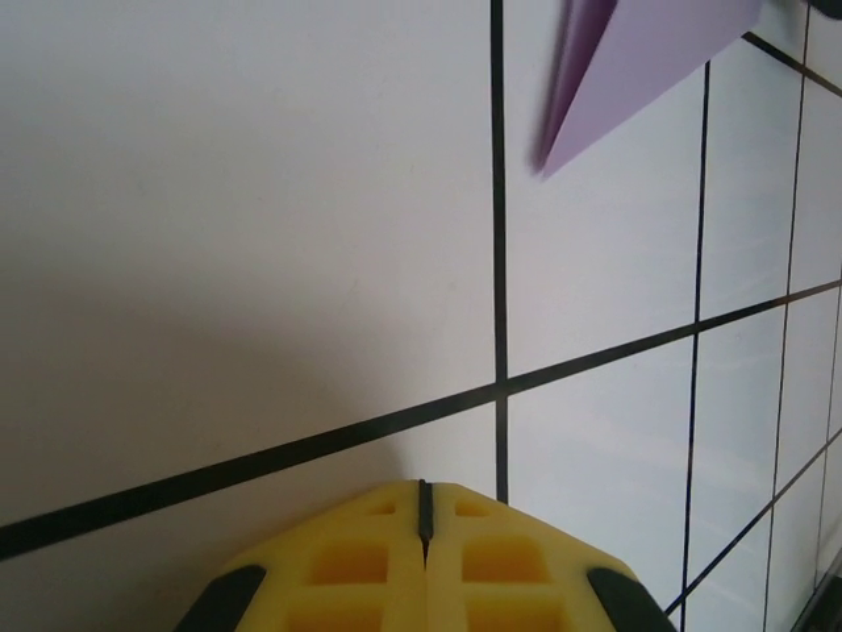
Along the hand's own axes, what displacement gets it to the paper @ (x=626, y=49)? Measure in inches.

right 2.0, up 3.0 and forward 3.2

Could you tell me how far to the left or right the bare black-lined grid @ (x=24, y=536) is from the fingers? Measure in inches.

left 1.9

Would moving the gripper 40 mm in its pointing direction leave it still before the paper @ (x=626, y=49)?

Yep.

